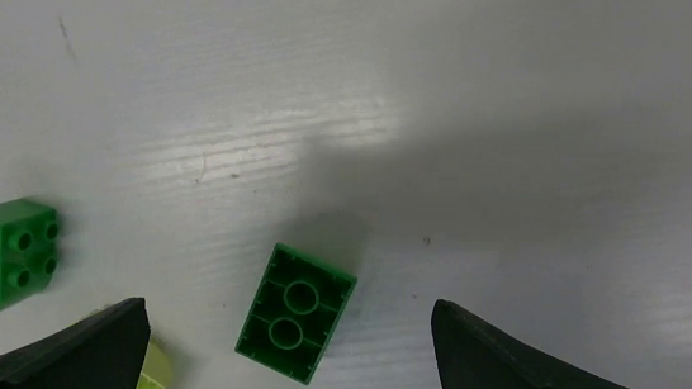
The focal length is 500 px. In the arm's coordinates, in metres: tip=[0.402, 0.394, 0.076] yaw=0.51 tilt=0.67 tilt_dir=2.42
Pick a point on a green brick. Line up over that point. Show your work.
Green brick: at (303, 294)
Spot straight below the gripper: (314, 282)
Offset right in the image ~ -0.006 m
Offset up in the image ~ -0.006 m
Image right, in the arm's axes = (cos(yaw), sin(yaw)) = (cos(0.51), sin(0.51)) = (0.873, 0.488)
Image up, in the arm's axes = (-sin(yaw), cos(yaw)) = (-0.488, 0.873)
Move = offset right * image right + offset up * image up = -0.006 * (0.873, 0.488) + (-0.006) * (-0.488, 0.873) = (-0.002, -0.008) m
New position = tip + move = (0.402, 0.394) + (-0.002, -0.008) = (0.400, 0.386) m
Length of the move = sqrt((-0.002)**2 + (-0.008)**2) = 0.008 m
Lined up before moving (within 0.02 m)? 0.008 < 0.02, so yes
